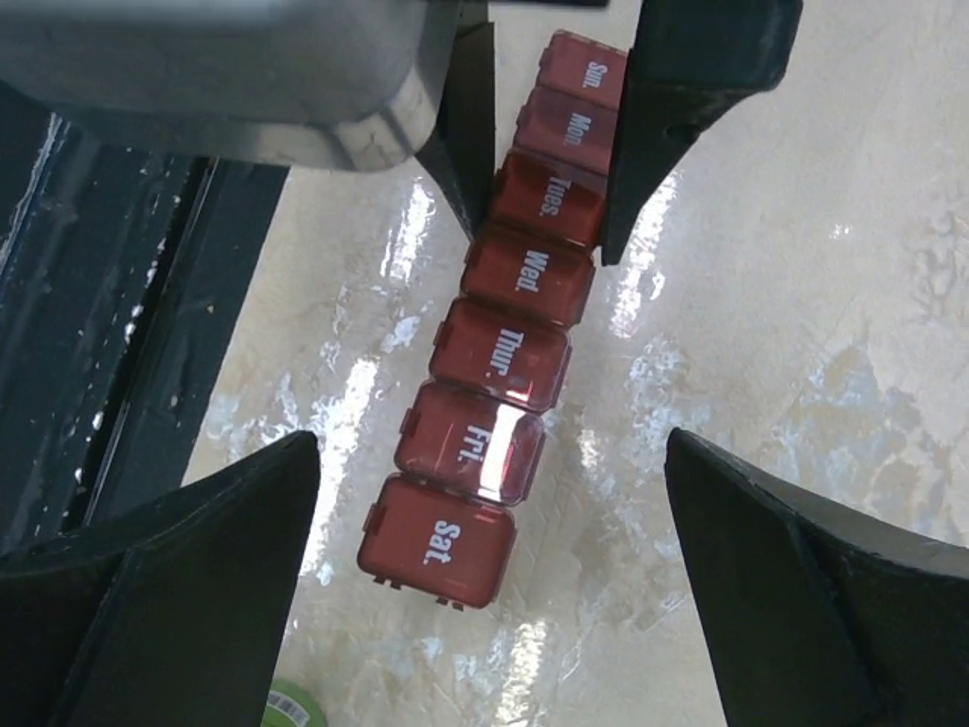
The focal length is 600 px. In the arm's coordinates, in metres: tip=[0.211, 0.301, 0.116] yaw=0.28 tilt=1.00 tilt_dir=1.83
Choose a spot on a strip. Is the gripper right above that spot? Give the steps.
Strip: at (500, 356)
Going straight down, the gripper lands at: (490, 444)
Gap right in the image ~ 0.002 m
Gap up in the image ~ 0.026 m
Image right, in the arm's axes = (cos(yaw), sin(yaw)) = (cos(0.28), sin(0.28)) = (0.961, 0.276)
Image up, in the arm's axes = (-sin(yaw), cos(yaw)) = (-0.276, 0.961)
Move = gap right * image right + gap up * image up = 0.002 * (0.961, 0.276) + 0.026 * (-0.276, 0.961) = (-0.005, 0.026) m
Target = tip + move = (0.211, 0.301) + (-0.005, 0.026) = (0.206, 0.327) m
Distance to move = sqrt((-0.005)**2 + 0.026**2) = 0.026 m
Lined up (within 0.02 m)? 0.026 >= 0.02, so no
